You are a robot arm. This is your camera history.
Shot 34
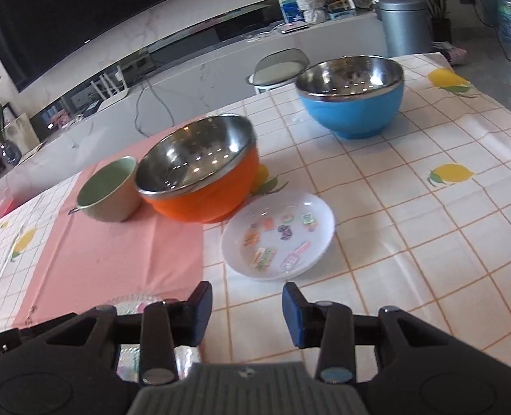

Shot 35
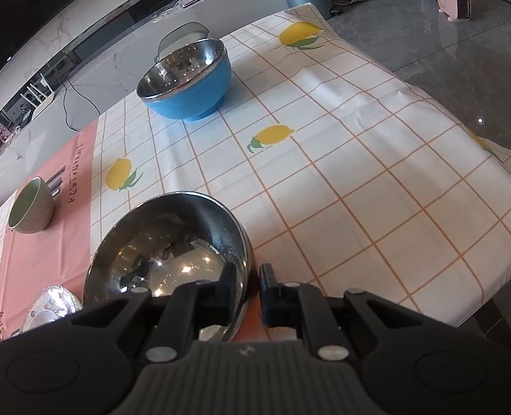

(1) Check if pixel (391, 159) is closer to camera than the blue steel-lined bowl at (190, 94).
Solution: Yep.
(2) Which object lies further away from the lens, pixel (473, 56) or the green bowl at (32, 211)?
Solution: Pixel (473, 56).
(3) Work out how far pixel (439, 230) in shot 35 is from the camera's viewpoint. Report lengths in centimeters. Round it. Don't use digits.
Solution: Eighteen centimetres.
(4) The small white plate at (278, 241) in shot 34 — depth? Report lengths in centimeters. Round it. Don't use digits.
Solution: Twenty-five centimetres.
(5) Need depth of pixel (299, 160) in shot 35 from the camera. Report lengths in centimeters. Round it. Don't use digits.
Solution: Twenty-six centimetres.
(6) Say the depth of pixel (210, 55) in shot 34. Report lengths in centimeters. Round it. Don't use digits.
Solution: One hundred forty-one centimetres.
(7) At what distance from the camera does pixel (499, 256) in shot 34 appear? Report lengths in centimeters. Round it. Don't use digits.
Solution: Seventeen centimetres.
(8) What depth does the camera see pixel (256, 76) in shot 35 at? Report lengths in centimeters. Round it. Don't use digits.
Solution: Thirty-seven centimetres.
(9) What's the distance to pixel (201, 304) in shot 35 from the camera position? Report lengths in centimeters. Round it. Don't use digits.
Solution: Nine centimetres.
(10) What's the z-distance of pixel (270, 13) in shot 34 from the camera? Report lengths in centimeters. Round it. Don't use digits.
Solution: One hundred forty-two centimetres.
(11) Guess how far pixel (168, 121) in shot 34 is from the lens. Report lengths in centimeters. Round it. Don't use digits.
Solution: One hundred forty-nine centimetres.
